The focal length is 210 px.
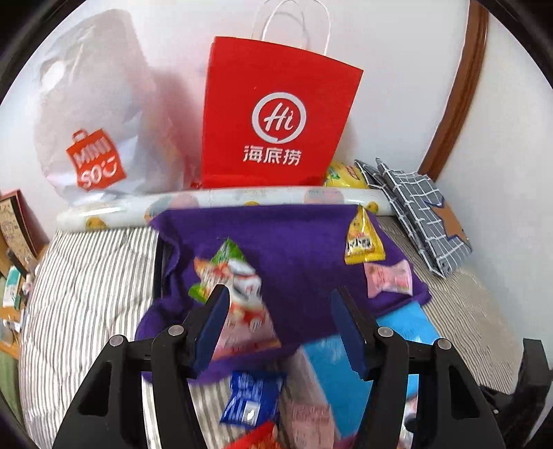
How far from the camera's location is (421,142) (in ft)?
1.72

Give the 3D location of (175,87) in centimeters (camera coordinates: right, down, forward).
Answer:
(-18.6, -25.9, 27.2)

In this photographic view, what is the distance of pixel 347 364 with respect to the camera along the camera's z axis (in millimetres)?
136

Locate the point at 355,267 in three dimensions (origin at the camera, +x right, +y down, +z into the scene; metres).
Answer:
(0.109, 0.048, 0.298)

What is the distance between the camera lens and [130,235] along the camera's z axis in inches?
10.14

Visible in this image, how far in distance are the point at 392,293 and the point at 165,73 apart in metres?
0.51

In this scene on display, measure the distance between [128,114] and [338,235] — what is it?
14.06 inches

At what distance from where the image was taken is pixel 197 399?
0.14m

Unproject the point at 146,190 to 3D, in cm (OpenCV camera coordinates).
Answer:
(-19.8, -6.6, 26.2)

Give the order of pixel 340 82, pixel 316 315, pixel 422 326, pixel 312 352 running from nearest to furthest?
pixel 312 352 → pixel 422 326 → pixel 316 315 → pixel 340 82

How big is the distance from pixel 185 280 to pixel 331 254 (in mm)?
205

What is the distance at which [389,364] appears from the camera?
0.06m

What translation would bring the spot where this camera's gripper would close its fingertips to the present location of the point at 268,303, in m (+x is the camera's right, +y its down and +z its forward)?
(-0.014, 0.041, 0.099)

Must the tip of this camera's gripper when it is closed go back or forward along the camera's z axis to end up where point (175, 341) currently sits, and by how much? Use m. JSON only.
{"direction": "back", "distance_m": 0.065}

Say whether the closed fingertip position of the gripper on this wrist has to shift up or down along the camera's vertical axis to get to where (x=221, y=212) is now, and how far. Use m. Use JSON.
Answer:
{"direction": "up", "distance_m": 0.066}

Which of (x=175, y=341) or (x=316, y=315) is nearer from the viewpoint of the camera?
(x=175, y=341)

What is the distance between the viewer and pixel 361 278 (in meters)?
0.28

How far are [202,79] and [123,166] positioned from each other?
0.664 feet

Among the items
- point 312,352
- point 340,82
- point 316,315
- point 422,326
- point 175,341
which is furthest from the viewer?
point 340,82

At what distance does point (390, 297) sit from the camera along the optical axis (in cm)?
26.1

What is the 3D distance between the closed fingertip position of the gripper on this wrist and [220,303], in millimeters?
43

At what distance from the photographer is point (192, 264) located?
24.3cm

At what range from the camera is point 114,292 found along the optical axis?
0.19 metres

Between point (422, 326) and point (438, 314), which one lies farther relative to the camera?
point (438, 314)

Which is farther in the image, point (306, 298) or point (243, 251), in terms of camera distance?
point (243, 251)

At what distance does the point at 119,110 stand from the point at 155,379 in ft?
0.91

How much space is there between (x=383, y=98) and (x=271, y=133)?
332 mm
